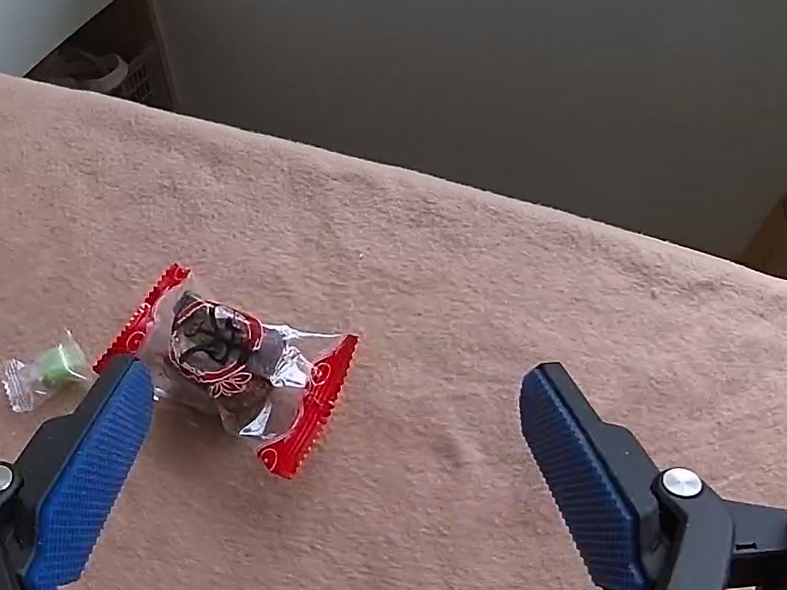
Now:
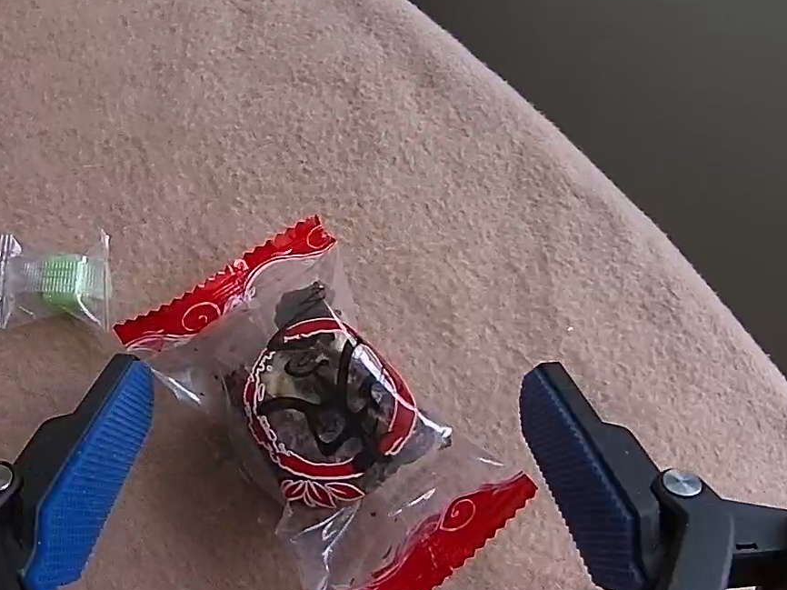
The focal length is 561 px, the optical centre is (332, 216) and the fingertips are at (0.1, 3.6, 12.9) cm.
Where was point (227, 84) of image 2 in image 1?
[99, 221]
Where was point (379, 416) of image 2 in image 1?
[241, 334]
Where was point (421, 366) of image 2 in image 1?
[275, 316]
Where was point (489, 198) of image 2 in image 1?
[279, 209]
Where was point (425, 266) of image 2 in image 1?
[255, 264]
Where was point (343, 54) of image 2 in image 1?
[159, 170]
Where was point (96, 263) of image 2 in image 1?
[69, 346]
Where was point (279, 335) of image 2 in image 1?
[175, 322]
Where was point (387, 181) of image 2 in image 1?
[214, 229]
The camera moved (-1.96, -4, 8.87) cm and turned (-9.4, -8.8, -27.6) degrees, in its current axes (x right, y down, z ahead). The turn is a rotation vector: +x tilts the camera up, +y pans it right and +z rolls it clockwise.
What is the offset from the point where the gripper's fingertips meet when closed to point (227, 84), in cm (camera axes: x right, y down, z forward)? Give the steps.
Same point in image 1: (99, 221)
Lens distortion: too large to triangulate
Depth ≈ 17.4 cm
Right of the camera ≈ -3.4 cm
Down from the camera ≈ -4.2 cm
Offset = (right, down, depth) − fingertips = (-3.4, -4.2, 17.4) − (0.1, 3.6, 12.9) = (-3.5, -7.8, 4.5) cm
If I closed now, would that point be between the fingertips? no
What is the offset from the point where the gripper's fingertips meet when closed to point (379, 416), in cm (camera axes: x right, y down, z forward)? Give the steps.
Same point in image 1: (241, 334)
Lens distortion: small
Without the rotation = (241, 334) rotated by (9.4, 8.8, 27.6) degrees = (304, 209)
Parallax in y = 209 − 416 = -207 px
Pixels from centre = 209 − 216 = -7 px
Depth = (focal length × move down − pixels from centre × move ahead) ÷ parallax = (561 × (-4) − (-7) × 8.87) ÷ (-207) = (-2244 − (-62.09)) ÷ (-207) = -2181.91 ÷ (-207) = 10.5 cm
Right of the camera ≈ 0.9 cm
Down from the camera ≈ 3.9 cm
Offset = (right, down, depth) − fingertips = (0.9, 3.9, 10.5) − (0.1, 3.6, 12.9) = (0.8, 0.3, -2.4) cm
If I closed now, would that point be between the fingertips? yes
